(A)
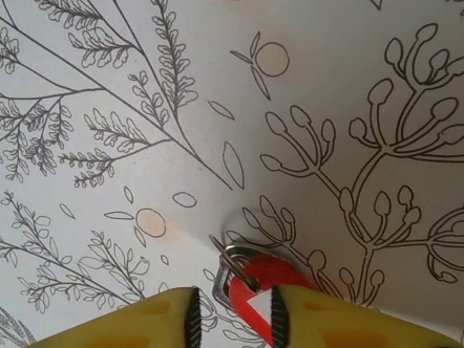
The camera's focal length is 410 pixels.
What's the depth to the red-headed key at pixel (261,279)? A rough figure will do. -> I'd say 10 cm.
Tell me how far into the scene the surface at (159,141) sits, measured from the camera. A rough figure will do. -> I'd estimate 10 cm.
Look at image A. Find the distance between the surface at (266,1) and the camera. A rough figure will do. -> I'd say 8 cm.
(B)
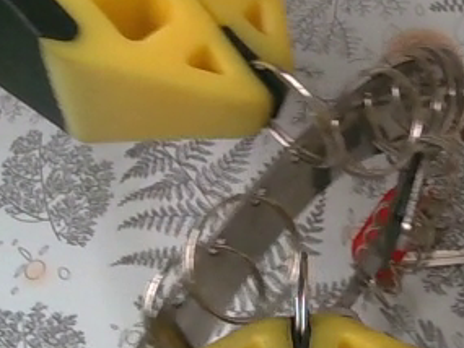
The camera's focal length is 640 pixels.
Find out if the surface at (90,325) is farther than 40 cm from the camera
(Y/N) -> N
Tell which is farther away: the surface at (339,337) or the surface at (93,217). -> The surface at (93,217) lies farther out.
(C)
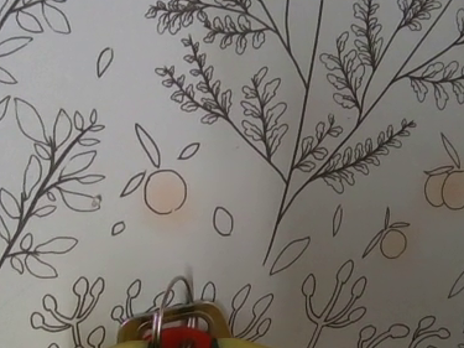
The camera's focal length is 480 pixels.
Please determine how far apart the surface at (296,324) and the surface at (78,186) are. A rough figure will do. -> Around 6 cm, point to point.
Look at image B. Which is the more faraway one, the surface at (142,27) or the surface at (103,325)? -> The surface at (103,325) is further.
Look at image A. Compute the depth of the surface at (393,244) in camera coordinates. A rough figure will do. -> Its depth is about 9 cm.
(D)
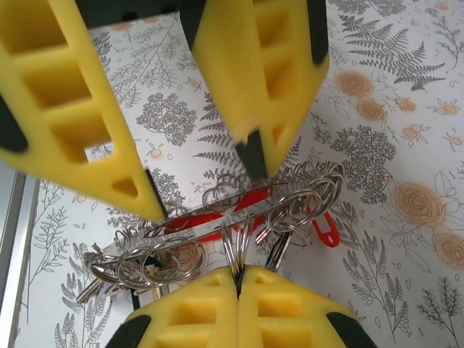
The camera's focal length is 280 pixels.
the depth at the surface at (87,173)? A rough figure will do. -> Its depth is about 6 cm.
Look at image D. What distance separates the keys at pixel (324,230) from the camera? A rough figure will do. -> The keys at pixel (324,230) sits about 22 cm away.
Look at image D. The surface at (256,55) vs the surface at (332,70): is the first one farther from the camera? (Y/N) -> N
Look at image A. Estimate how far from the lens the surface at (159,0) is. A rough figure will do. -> Approximately 8 cm.
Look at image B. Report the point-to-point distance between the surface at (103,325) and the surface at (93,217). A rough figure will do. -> My estimate is 5 cm.
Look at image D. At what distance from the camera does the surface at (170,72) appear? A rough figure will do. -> The surface at (170,72) sits about 32 cm away.
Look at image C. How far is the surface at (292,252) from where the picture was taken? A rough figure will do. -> The camera is 11 cm from the surface at (292,252).
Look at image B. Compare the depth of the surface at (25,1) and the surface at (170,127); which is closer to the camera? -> The surface at (25,1).
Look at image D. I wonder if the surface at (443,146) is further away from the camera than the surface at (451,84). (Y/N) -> N
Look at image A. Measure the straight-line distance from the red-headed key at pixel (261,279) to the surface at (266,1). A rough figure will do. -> Best guess: 6 cm.
